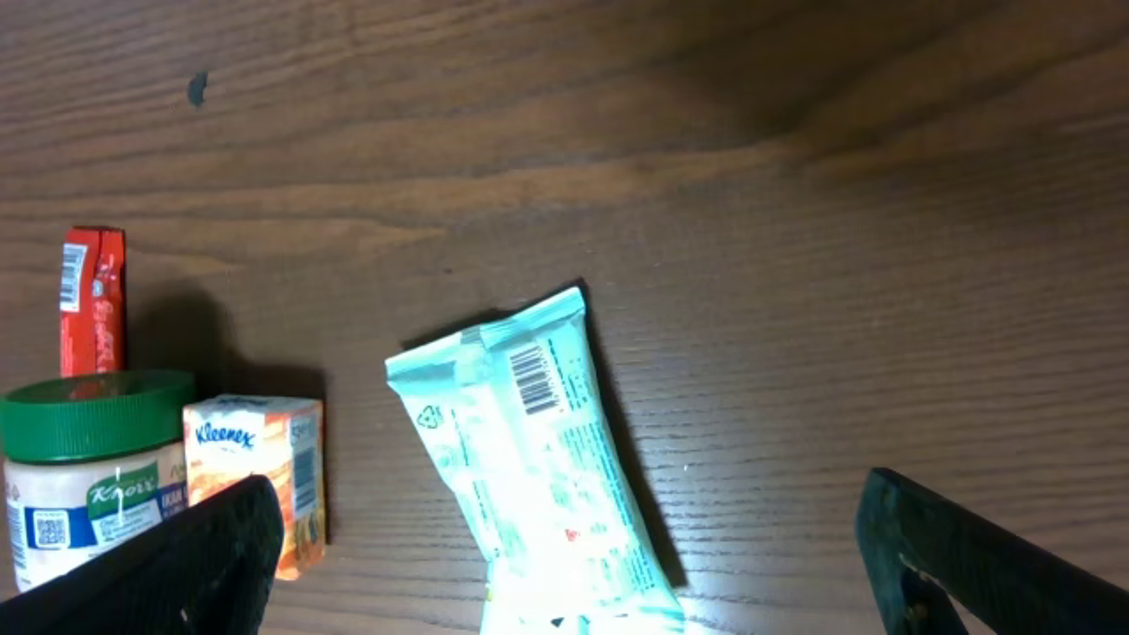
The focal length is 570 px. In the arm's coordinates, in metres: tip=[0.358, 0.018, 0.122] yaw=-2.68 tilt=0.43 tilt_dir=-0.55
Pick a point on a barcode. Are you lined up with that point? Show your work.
Barcode: at (526, 360)
Where the gripper would land: (639, 384)
Offset right in the image ~ -0.041 m
Offset up in the image ~ 0.010 m
Image right, in the arm's axes = (cos(yaw), sin(yaw)) = (cos(-2.68), sin(-2.68)) = (-0.895, -0.445)
Image up, in the arm's axes = (-sin(yaw), cos(yaw)) = (0.445, -0.895)
Move = offset right * image right + offset up * image up = -0.041 * (-0.895, -0.445) + 0.010 * (0.445, -0.895) = (0.041, 0.009) m
New position = tip + move = (0.358, 0.018) + (0.041, 0.009) = (0.399, 0.027) m
Length of the move = sqrt(0.041**2 + 0.009**2) = 0.042 m
Lined up (within 0.02 m)? 0.042 >= 0.02, so no
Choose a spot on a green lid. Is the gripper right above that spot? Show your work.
Green lid: at (89, 417)
Where the gripper would land: (639, 384)
Offset right in the image ~ -0.208 m
Offset up in the image ~ -0.015 m
Image right, in the arm's axes = (cos(yaw), sin(yaw)) = (cos(-2.68), sin(-2.68)) = (-0.895, -0.445)
Image up, in the arm's axes = (-sin(yaw), cos(yaw)) = (0.445, -0.895)
Move = offset right * image right + offset up * image up = -0.208 * (-0.895, -0.445) + (-0.015) * (0.445, -0.895) = (0.179, 0.106) m
New position = tip + move = (0.358, 0.018) + (0.179, 0.106) = (0.537, 0.124) m
Length of the move = sqrt(0.179**2 + 0.106**2) = 0.208 m
Lined up (within 0.02 m)? 0.208 >= 0.02, so no
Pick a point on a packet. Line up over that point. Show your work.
Packet: at (92, 297)
Where the gripper would land: (639, 384)
Offset right in the image ~ -0.260 m
Offset up in the image ~ 0.030 m
Image right, in the arm's axes = (cos(yaw), sin(yaw)) = (cos(-2.68), sin(-2.68)) = (-0.895, -0.445)
Image up, in the arm's axes = (-sin(yaw), cos(yaw)) = (0.445, -0.895)
Move = offset right * image right + offset up * image up = -0.260 * (-0.895, -0.445) + 0.030 * (0.445, -0.895) = (0.246, 0.089) m
New position = tip + move = (0.358, 0.018) + (0.246, 0.089) = (0.604, 0.107) m
Length of the move = sqrt(0.246**2 + 0.089**2) = 0.262 m
Lined up before moving (within 0.02 m)? 0.262 >= 0.02, so no
